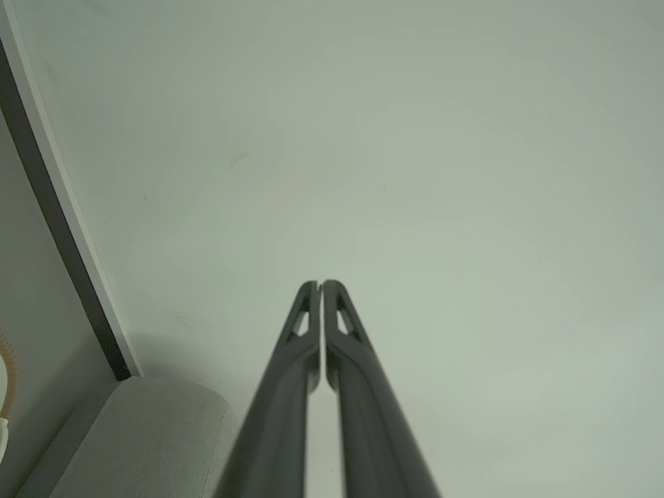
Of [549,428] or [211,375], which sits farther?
[549,428]

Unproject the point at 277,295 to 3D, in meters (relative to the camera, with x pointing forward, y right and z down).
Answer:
(0.691, -0.113, 0.097)

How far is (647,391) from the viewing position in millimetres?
825

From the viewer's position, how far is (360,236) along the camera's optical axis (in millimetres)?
630

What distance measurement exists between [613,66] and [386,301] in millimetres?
520

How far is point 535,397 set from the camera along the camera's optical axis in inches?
33.25

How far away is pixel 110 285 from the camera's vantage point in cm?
66.8

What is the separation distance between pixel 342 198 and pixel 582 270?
0.49 metres

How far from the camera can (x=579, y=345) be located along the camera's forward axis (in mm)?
759

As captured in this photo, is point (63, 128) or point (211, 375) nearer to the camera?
point (63, 128)

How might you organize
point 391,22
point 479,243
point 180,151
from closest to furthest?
point 391,22, point 180,151, point 479,243

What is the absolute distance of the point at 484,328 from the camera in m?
0.74

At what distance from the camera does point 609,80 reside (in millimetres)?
513

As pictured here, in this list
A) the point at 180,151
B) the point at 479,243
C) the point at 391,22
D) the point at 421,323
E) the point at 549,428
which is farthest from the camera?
the point at 549,428

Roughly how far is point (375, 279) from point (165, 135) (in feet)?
1.49

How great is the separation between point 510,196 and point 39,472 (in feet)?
3.01

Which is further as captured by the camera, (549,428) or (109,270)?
(549,428)

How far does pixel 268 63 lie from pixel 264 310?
1.498 ft

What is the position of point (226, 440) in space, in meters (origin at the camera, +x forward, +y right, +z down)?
(0.612, -0.201, 0.365)

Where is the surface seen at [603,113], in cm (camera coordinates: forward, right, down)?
(53.4, 41.7, -20.9)

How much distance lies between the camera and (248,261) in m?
0.65

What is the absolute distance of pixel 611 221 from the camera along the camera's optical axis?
0.62 meters

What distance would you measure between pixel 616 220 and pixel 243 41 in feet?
2.27
